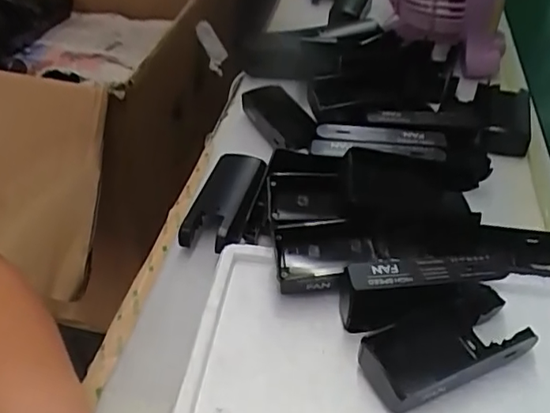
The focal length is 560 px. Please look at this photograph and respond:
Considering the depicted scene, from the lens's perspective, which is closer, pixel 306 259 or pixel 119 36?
pixel 306 259

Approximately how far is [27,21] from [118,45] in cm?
17.1

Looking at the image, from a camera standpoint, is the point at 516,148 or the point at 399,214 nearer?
the point at 399,214

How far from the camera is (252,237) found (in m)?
0.419

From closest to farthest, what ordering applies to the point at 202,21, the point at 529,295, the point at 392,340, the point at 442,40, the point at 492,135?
the point at 392,340 < the point at 529,295 < the point at 492,135 < the point at 442,40 < the point at 202,21

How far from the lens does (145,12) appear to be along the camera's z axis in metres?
0.853

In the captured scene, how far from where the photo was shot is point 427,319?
0.356 metres

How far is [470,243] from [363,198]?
0.086m

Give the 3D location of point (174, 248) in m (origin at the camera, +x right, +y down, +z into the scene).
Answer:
(-0.078, 0.033, 0.436)

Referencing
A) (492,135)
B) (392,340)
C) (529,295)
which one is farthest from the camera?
(492,135)

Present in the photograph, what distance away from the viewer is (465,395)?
13.23 inches

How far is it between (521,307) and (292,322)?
0.154 m

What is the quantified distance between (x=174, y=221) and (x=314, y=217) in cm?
12.3

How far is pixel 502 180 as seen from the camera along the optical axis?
1.674 feet

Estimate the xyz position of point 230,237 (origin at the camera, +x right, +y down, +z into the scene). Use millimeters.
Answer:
(-34, 24, 425)

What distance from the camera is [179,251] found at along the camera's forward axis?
431mm

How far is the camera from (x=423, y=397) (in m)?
0.336

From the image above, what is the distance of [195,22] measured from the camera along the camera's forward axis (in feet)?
2.674

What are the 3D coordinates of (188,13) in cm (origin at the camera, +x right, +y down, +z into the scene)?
(-12.9, -28.7, 83.7)

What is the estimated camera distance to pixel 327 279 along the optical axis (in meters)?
0.379

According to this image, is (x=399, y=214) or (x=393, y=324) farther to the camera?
(x=399, y=214)

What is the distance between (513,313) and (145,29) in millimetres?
707

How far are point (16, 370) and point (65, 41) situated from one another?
77.9 cm
